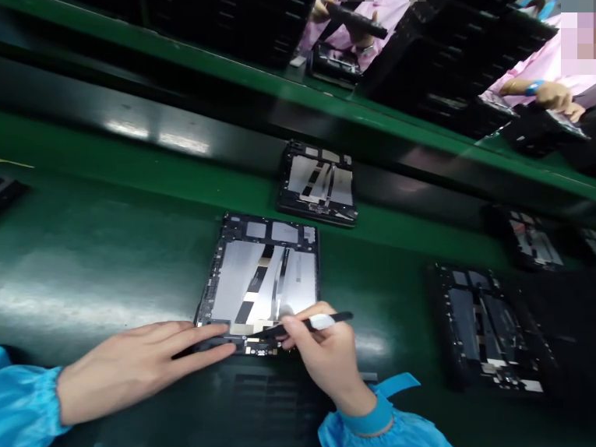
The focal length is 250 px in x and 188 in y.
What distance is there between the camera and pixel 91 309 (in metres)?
0.245

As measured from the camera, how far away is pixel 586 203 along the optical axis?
120.6cm

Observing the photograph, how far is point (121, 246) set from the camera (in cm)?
30.1

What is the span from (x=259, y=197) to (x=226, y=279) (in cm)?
21.5

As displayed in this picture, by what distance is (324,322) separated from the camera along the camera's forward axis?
245mm

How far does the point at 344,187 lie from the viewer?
52.3cm

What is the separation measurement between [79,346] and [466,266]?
0.624 metres

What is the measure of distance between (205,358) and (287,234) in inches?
9.14

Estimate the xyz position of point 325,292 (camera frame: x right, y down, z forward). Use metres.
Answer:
(0.038, 0.134, 0.360)

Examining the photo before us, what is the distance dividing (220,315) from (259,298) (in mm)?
54

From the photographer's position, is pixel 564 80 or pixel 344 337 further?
pixel 564 80

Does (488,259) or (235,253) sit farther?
(488,259)

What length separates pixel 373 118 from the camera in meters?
0.821

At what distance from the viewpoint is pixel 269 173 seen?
49.4cm

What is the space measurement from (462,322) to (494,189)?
0.992 m

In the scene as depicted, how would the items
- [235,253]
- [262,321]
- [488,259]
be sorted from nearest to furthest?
1. [262,321]
2. [235,253]
3. [488,259]

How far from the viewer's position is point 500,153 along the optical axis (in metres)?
1.088

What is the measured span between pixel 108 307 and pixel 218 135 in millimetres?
448

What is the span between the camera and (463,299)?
1.436 ft

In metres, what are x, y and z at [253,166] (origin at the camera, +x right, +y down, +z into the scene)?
(-0.090, -0.144, 0.490)

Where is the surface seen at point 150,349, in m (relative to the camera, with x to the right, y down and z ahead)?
(-0.132, 0.148, 0.195)

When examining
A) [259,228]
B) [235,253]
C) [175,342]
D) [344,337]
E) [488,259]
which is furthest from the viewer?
[488,259]
